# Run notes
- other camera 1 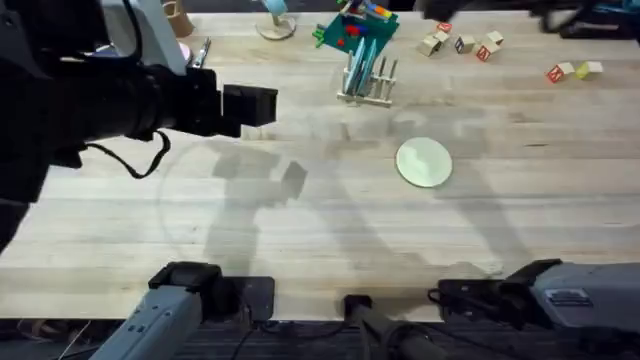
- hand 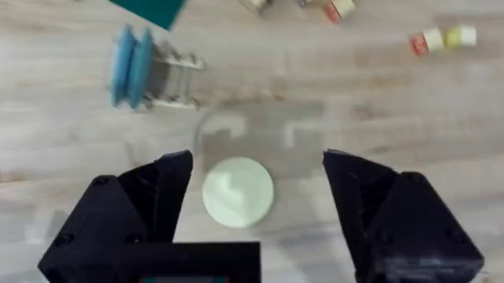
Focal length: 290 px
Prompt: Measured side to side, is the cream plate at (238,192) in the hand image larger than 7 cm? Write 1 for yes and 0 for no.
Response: 1

